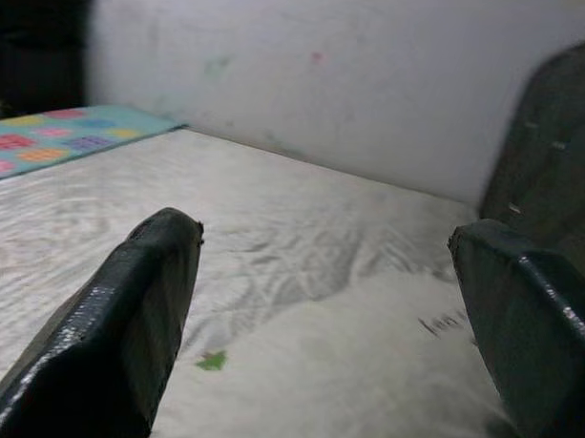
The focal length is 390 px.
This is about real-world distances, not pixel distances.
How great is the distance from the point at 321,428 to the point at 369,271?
1.824 ft

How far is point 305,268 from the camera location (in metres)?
0.863

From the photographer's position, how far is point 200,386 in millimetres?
414

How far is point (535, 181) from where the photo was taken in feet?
2.726

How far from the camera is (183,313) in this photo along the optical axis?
0.298ft

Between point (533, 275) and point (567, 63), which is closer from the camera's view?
point (533, 275)

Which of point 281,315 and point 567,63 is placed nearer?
point 281,315

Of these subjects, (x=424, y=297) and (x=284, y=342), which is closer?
(x=284, y=342)

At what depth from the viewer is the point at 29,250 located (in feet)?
2.558

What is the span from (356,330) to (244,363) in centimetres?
13.6

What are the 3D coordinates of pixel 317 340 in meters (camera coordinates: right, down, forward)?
(0.029, 0.140, 0.453)

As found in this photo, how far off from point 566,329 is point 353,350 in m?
0.400

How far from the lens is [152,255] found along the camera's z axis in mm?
72

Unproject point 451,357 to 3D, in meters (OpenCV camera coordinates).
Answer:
(0.183, 0.159, 0.450)

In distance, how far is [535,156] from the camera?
2.889ft

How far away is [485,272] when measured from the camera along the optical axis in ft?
0.282

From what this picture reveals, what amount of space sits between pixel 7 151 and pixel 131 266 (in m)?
1.412

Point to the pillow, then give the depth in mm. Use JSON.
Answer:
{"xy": [353, 380], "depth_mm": 405}
